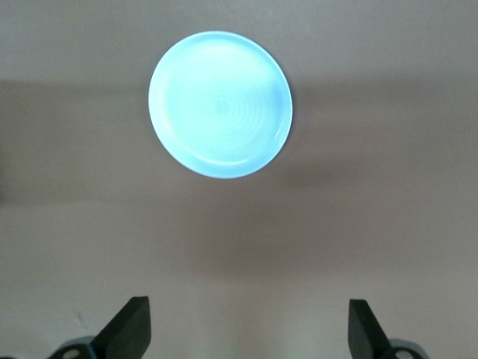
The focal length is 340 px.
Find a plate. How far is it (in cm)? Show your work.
Position in the image: (221, 99)
Edge pixels: (220, 31), (220, 177)
Apparent size = 177 - 31 = 146 px
Actual size: about 18.5 cm
Distance from the camera = focal length * actual size / apparent size = 340 * 18.5 / 146 = 43.1 cm
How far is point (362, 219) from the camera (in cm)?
50.0
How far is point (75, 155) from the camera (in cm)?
48.8
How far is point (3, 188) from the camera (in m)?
0.517
